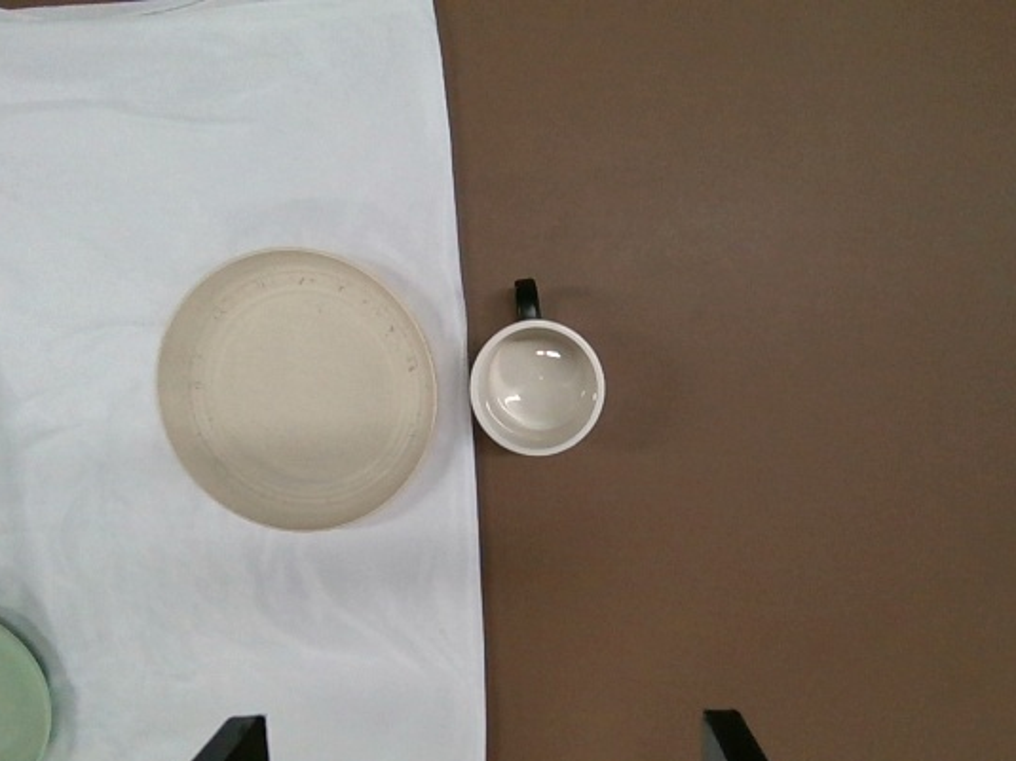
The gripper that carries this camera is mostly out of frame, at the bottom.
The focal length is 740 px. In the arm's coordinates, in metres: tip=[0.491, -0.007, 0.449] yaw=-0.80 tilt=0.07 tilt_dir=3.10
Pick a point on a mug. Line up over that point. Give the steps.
Mug: pixel (536, 388)
Where the gripper would land: (544, 446)
Gap right in the picture ≈ -0.007 m
Gap up in the picture ≈ 0.043 m
Picture right, in the arm's axes = (cos(yaw), sin(yaw)) = (cos(-0.80), sin(-0.80)) = (0.697, -0.717)
Picture up, in the arm's axes = (-sin(yaw), cos(yaw)) = (0.717, 0.697)
Move = gap right × picture right + gap up × picture up = -0.007 × (0.697, -0.717) + 0.043 × (0.717, 0.697) = (0.026, 0.035) m
Target = tip + move = (0.491, -0.007) + (0.026, 0.035) = (0.517, 0.028) m
Distance to move = √(0.026² + 0.035²) = 0.044 m
Lined up before moving (within 0.02 m)? 0.044 ≥ 0.02, so no
